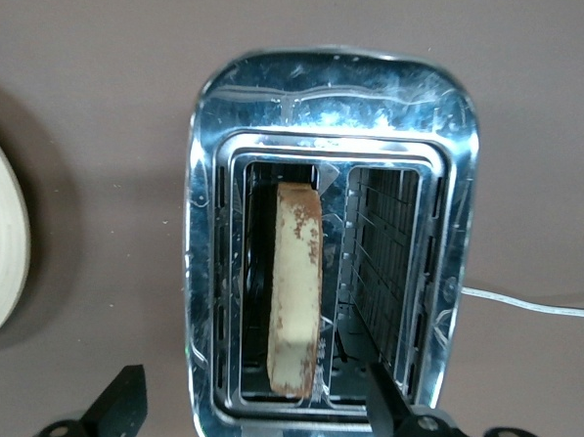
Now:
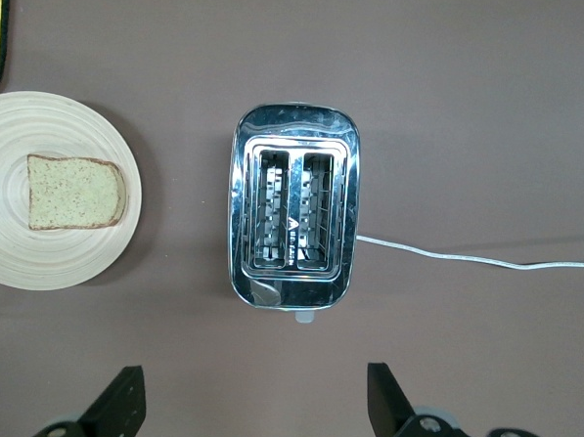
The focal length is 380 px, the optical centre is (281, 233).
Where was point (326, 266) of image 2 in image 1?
hidden
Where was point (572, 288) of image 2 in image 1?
out of view
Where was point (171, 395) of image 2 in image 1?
out of view
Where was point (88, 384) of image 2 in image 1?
out of view
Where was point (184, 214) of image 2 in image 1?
[135, 243]
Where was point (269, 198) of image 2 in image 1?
hidden
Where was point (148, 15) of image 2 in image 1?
out of view
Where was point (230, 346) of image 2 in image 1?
out of view
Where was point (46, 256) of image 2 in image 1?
out of view
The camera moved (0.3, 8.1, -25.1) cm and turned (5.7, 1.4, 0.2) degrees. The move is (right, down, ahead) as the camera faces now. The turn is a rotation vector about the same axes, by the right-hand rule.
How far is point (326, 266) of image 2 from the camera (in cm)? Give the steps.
In image 1: hidden, so can't triangulate
Depth ≈ 47.2 cm
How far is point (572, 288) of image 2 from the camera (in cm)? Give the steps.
In image 1: out of view, so can't triangulate
Depth ≈ 65.8 cm
